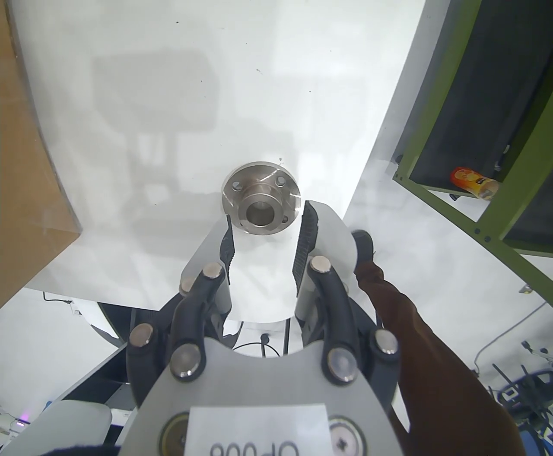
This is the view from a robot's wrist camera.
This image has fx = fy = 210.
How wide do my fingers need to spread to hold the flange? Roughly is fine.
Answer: 6cm
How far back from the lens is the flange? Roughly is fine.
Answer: 13cm
